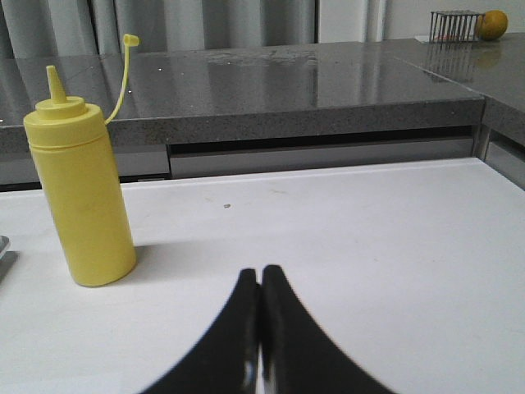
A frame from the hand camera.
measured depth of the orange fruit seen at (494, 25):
38.6in.
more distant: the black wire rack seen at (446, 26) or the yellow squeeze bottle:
The black wire rack.
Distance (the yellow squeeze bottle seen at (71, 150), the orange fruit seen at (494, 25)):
40.7in.
